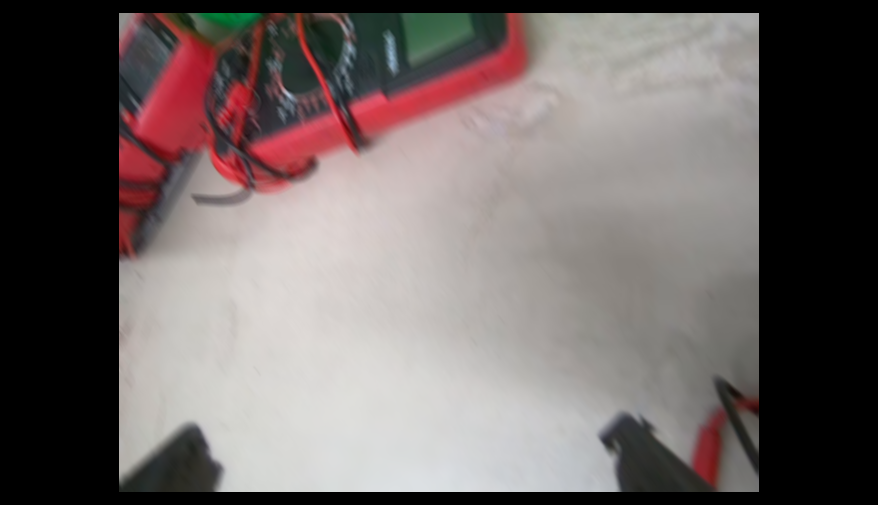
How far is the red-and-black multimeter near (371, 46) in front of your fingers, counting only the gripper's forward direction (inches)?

6.4 inches

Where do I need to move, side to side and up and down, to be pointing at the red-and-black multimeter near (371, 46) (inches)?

left 0.9 inches, up 2.5 inches

